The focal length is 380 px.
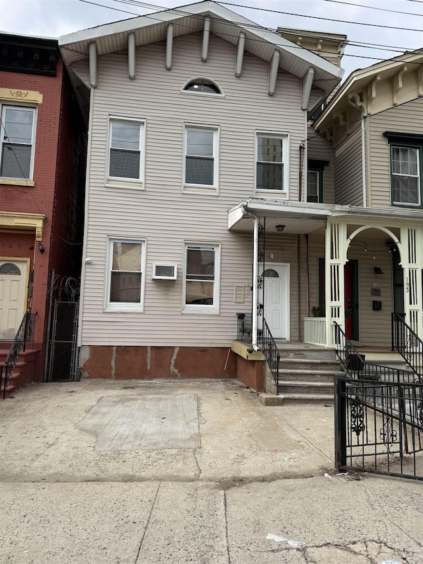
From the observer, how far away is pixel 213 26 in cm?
1018

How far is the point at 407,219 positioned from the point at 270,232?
3353 mm

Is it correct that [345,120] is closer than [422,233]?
No

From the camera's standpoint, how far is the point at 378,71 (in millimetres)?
10172

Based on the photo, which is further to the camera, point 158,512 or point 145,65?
point 145,65

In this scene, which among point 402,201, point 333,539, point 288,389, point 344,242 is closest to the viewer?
point 333,539

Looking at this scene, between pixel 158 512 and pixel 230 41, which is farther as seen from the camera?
pixel 230 41

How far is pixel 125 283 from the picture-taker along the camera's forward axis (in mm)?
9789

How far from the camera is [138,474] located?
418 centimetres

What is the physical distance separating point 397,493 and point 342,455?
628mm

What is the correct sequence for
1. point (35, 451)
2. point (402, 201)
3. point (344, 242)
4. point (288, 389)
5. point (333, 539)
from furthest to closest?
point (402, 201) > point (344, 242) > point (288, 389) > point (35, 451) > point (333, 539)

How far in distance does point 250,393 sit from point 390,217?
207 inches

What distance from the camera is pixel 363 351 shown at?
29.6ft

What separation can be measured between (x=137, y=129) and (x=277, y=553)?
9.89m

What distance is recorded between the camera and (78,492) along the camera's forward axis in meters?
3.73

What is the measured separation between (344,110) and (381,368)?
7669 millimetres

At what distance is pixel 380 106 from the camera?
35.2 feet

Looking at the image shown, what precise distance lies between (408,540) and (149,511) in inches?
84.2

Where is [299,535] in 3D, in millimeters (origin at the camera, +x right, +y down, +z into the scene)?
(705, 2022, 3027)

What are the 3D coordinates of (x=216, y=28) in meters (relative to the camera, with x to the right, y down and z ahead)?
(0.13, -6.83, 10.20)

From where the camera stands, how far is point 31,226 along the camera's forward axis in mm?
9156

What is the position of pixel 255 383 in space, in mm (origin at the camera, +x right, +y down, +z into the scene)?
(942, 2182, 8125)

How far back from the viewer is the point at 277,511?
11.1 ft
